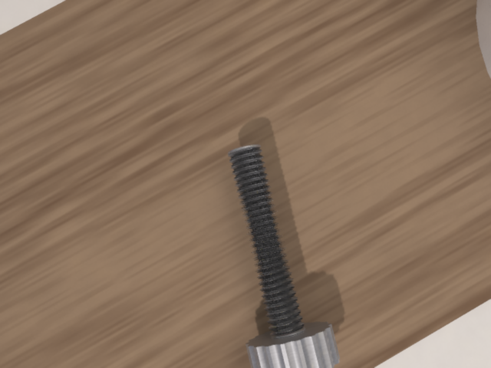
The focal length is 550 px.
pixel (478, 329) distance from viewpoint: 10.3 inches
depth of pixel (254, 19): 10.8 inches
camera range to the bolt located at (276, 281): 9.3 inches
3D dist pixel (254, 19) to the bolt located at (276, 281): 5.1 inches
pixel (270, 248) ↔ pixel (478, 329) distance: 4.4 inches
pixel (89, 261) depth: 10.3 inches
